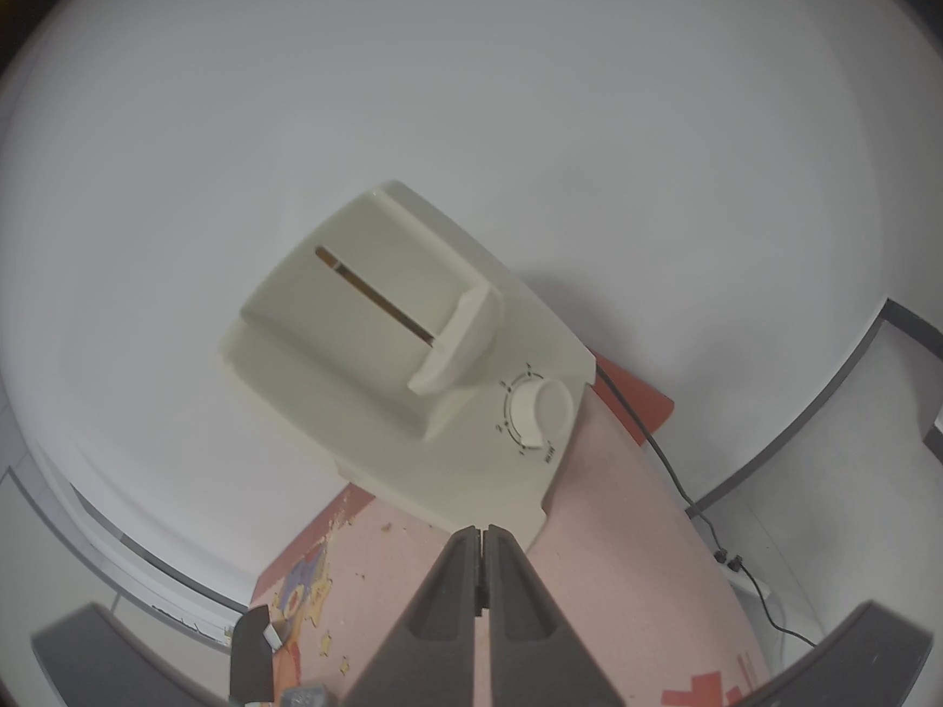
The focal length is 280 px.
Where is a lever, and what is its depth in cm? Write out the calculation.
Location: (453, 339)
Edge pixels: (441, 331), (481, 357)
Apparent span = sqrt((481 - 441)^2 + (357 - 331)^2) = 48 px
Real span ≈ 1.9 cm
Distance from the camera = focal length * real span / apparent span = 280 * 1.9 / 48 = 11.1 cm
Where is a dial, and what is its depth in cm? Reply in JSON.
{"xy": [540, 409], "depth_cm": 11.9}
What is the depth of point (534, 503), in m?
0.126
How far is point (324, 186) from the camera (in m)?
0.213
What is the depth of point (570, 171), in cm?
22.2
